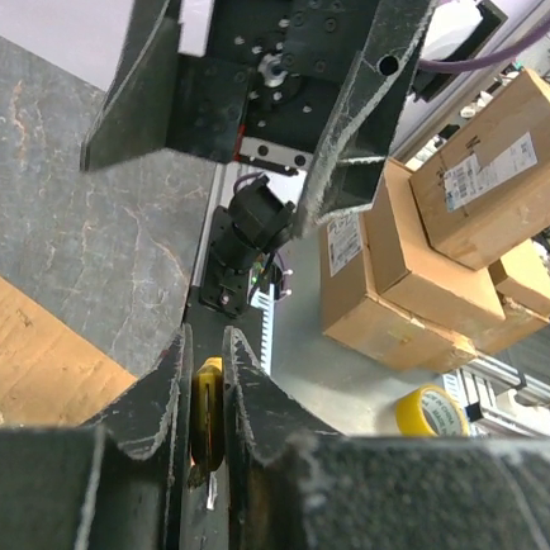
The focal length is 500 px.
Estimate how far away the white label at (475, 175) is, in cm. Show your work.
Real span: about 12.8 cm
Opposite edges: (445, 193), (531, 143)
Apparent span = sqrt((531 - 445)^2 + (193 - 143)^2) = 99 px
Distance from the camera = focal length * real span / apparent span = 500 * 12.8 / 99 = 64.6 cm
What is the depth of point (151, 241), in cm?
69.2
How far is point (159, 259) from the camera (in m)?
0.681
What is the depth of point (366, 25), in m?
0.221
